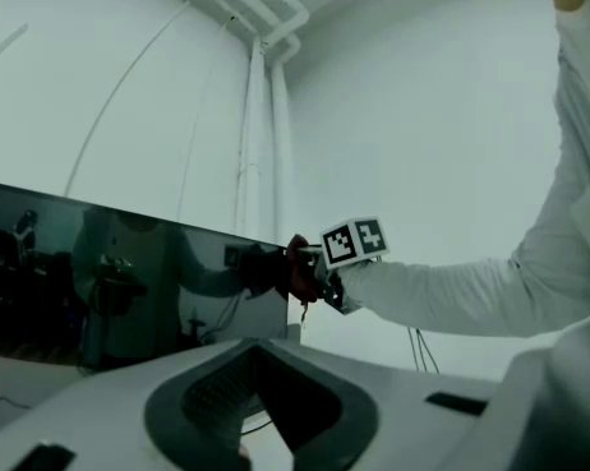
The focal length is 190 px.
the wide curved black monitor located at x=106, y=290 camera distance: 15.8 cm
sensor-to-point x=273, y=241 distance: 80.2 cm
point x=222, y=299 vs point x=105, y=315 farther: point x=222, y=299
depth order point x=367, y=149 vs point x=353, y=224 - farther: point x=367, y=149
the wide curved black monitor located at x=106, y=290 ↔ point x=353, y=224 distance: 34.0 cm
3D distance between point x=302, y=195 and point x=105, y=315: 101.6 cm
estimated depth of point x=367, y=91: 100.4 cm
